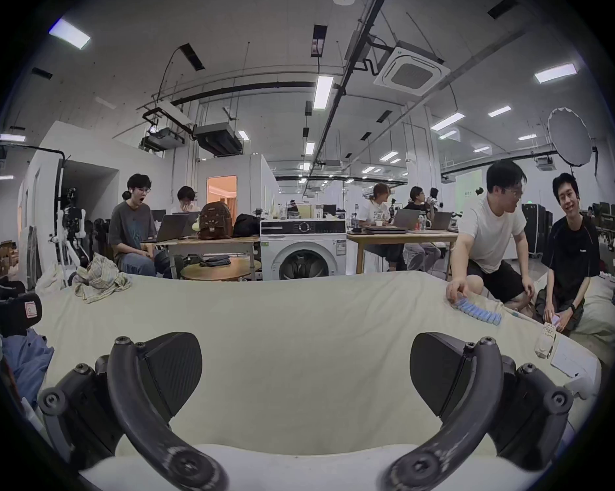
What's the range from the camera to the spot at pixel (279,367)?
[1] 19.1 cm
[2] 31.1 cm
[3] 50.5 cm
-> 2
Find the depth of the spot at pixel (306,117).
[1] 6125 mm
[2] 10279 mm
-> 1
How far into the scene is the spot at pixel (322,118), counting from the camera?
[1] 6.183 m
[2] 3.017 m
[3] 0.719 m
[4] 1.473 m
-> 1
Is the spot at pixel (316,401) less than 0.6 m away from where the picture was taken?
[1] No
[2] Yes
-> 2
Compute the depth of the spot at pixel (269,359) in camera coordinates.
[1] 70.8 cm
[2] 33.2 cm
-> 2
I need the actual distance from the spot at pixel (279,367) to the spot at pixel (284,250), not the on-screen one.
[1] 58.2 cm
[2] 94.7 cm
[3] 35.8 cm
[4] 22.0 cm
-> 2
